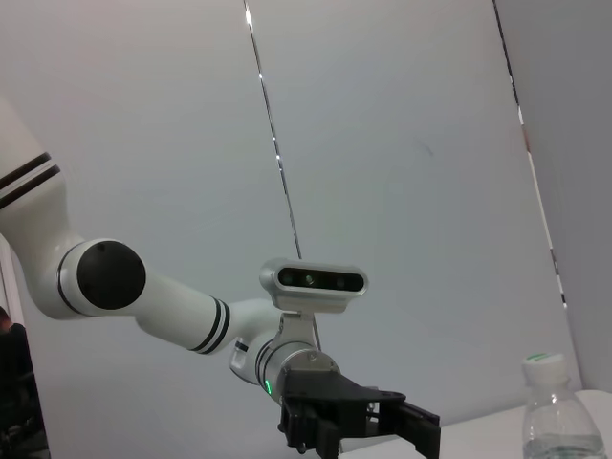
camera range to the spot at <541, 351>	923 millimeters
sensor-to-bottle distance	443 millimeters
grey wall position in the image	<382, 143>
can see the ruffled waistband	no
real distance the spot at <54, 393> to the spot at <410, 336>	521 millimeters
